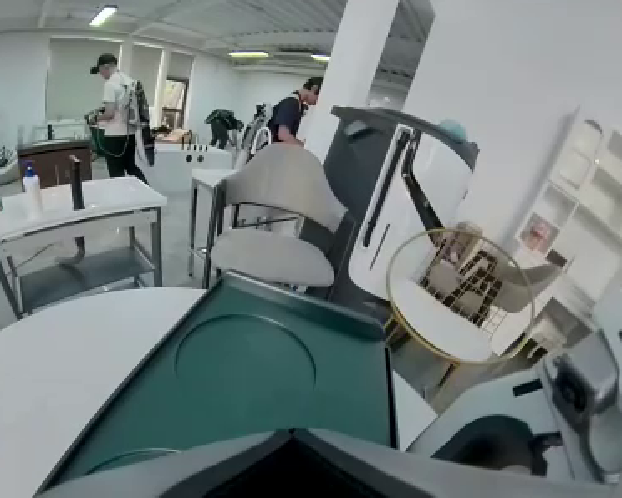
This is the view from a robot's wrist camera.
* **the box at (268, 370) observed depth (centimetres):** 13.0
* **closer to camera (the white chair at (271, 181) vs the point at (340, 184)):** white chair at (271, 181)
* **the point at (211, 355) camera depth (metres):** 0.126
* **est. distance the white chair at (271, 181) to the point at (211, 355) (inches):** 40.3
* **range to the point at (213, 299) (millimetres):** 168
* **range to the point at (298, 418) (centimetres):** 11.1
